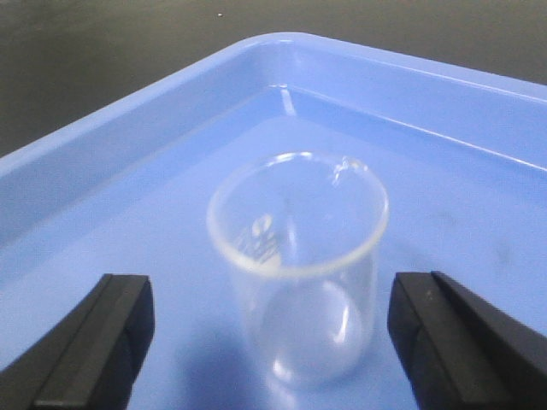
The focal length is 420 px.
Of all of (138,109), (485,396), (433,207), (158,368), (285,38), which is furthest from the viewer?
(285,38)

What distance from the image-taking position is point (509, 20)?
1.166ft

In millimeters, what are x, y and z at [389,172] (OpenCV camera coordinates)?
(58, -10, 209)

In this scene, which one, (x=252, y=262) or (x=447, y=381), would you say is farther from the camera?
(x=252, y=262)

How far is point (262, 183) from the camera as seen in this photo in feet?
0.677

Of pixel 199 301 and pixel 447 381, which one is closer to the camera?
pixel 447 381

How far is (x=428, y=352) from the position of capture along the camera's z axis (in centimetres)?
8.4

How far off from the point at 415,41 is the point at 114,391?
1.089ft

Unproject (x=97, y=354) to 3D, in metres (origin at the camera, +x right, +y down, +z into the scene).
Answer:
(-0.032, 0.030, 0.078)

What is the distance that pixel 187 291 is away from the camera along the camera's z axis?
16.6cm

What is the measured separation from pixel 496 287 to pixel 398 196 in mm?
56

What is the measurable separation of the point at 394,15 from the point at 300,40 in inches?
6.81

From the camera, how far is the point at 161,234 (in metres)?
0.192

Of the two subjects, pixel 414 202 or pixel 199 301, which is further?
pixel 414 202

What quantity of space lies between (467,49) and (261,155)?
0.193 metres

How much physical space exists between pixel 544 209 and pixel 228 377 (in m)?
0.148

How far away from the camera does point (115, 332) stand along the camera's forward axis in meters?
0.084

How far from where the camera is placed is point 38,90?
1.070 ft

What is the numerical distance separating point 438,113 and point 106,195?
0.171 m

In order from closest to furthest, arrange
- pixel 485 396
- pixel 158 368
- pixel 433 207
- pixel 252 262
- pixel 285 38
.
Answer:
pixel 485 396 → pixel 158 368 → pixel 252 262 → pixel 433 207 → pixel 285 38

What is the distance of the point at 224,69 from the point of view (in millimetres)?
252

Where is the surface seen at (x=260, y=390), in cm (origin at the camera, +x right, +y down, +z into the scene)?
(-0.4, 6.4, 13.5)

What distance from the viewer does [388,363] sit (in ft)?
0.457
